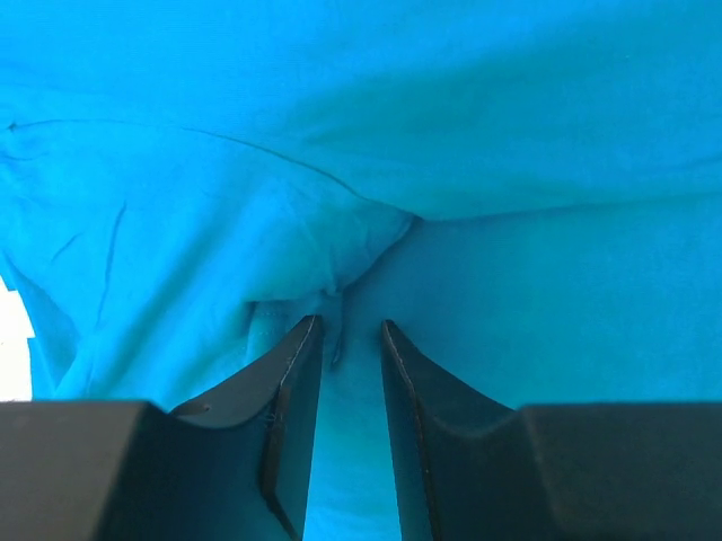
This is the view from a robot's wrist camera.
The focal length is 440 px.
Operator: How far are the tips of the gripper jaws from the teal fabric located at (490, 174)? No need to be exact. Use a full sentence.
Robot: The teal fabric located at (490, 174) lies roughly 0.07 metres from the fingertips.
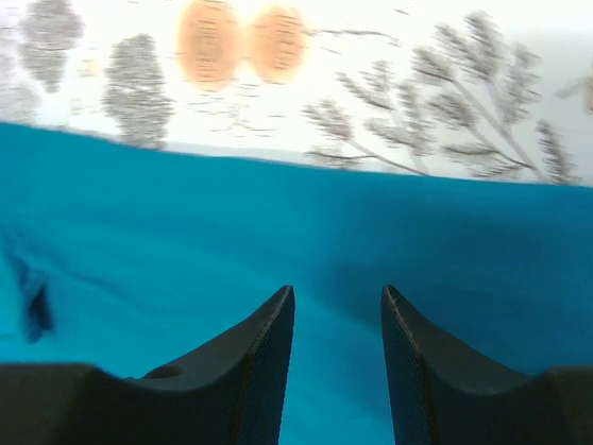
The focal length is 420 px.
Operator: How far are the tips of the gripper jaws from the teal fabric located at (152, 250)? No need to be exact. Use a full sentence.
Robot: The teal fabric located at (152, 250) lies roughly 0.14 metres from the fingertips.
